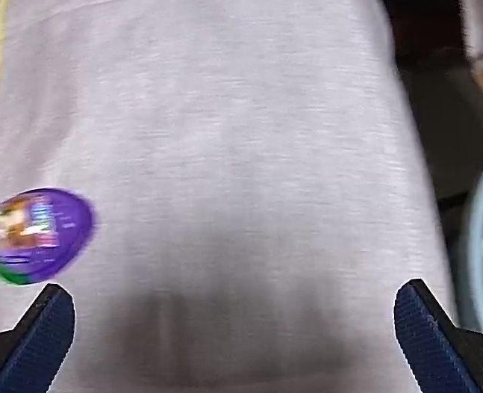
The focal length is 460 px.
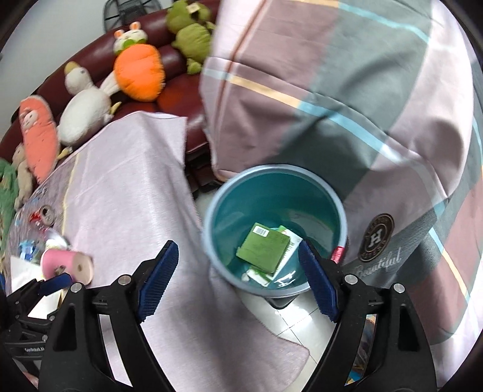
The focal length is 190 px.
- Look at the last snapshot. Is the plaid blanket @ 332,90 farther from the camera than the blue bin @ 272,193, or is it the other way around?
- The blue bin.
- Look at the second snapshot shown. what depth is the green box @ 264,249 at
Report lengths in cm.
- Close to 41.7 centimetres.
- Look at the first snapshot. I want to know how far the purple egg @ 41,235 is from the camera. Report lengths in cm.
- I'd say 21.8 centimetres.
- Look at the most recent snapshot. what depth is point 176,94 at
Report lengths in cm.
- Maybe 65.1 centimetres.
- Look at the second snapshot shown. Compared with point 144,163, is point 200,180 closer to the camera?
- No
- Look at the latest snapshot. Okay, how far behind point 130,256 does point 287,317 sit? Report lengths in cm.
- Point 287,317 is farther by 31.5 centimetres.
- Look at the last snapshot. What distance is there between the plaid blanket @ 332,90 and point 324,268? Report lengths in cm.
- Just about 23.0 centimetres.
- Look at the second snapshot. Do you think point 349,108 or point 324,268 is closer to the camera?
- I'd say point 324,268.
